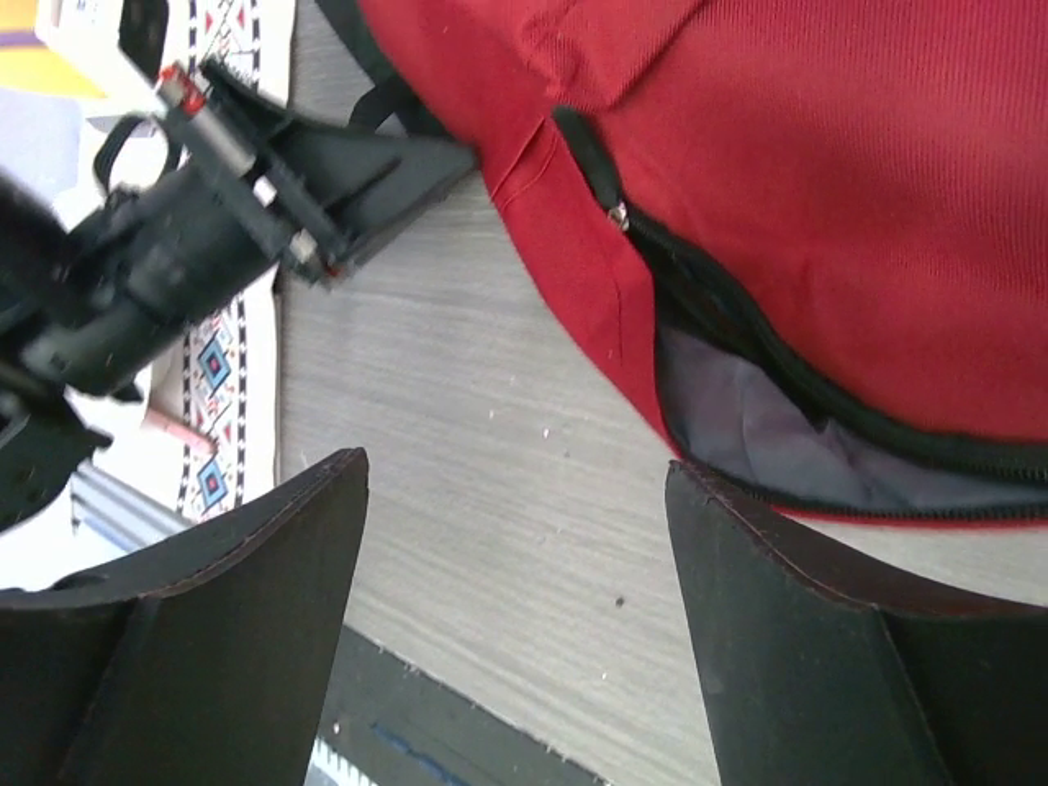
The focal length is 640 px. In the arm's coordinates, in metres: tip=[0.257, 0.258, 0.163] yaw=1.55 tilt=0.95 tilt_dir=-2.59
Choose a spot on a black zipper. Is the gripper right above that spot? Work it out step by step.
Black zipper: at (958, 451)
Going straight down, the gripper lands at: (707, 411)
Offset right in the picture: about 0.082 m
Offset up in the picture: about -0.003 m
Picture right, in the arm's axes = (cos(yaw), sin(yaw)) = (cos(1.55), sin(1.55)) = (0.021, 1.000)
Picture up, in the arm's axes = (-sin(yaw), cos(yaw)) = (-1.000, 0.021)
Move = offset right * picture right + offset up * picture up = 0.082 * (0.021, 1.000) + (-0.003) * (-1.000, 0.021) = (0.005, 0.082) m
New position = tip + move = (0.257, 0.258) + (0.005, 0.082) = (0.262, 0.340) m
Distance to move = sqrt(0.005^2 + 0.082^2) = 0.082 m
Lined up (within 0.02 m)? 0.082 >= 0.02, so no
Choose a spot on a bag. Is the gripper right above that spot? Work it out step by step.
Bag: at (875, 208)
Going straight down, the gripper lands at: (707, 411)
Offset right in the picture: about 0.059 m
Offset up in the picture: about 0.065 m
Picture right, in the arm's axes = (cos(yaw), sin(yaw)) = (cos(1.55), sin(1.55)) = (0.021, 1.000)
Picture up, in the arm's axes = (-sin(yaw), cos(yaw)) = (-1.000, 0.021)
Move = offset right * picture right + offset up * picture up = 0.059 * (0.021, 1.000) + 0.065 * (-1.000, 0.021) = (-0.064, 0.060) m
New position = tip + move = (0.257, 0.258) + (-0.064, 0.060) = (0.193, 0.318) m
Distance to move = sqrt((-0.064)^2 + 0.060^2) = 0.088 m
Lined up (within 0.02 m)? 0.088 >= 0.02, so no
